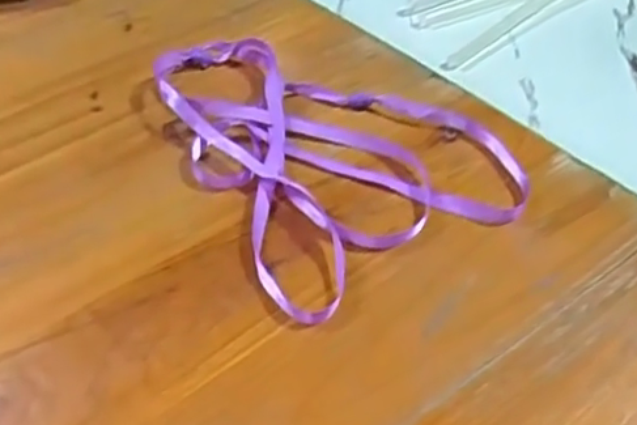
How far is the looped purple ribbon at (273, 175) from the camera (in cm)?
49.6
